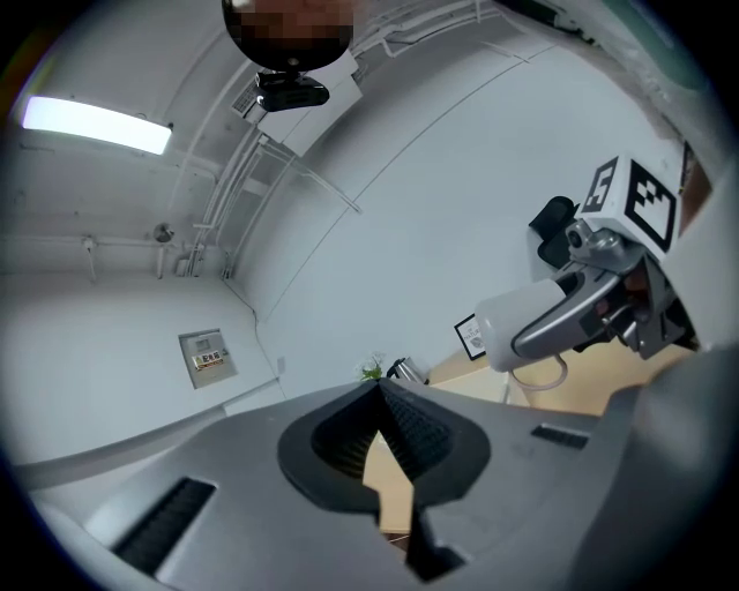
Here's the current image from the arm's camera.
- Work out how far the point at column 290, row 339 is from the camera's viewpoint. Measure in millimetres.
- Roughly 1725 millimetres
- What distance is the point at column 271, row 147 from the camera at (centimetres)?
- Roughly 126.8 centimetres
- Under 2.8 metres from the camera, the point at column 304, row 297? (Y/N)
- Y
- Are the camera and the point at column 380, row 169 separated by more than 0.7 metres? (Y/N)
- Y
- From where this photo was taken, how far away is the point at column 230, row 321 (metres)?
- Roughly 1.713 metres
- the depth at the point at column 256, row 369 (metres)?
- Roughly 1.624 metres
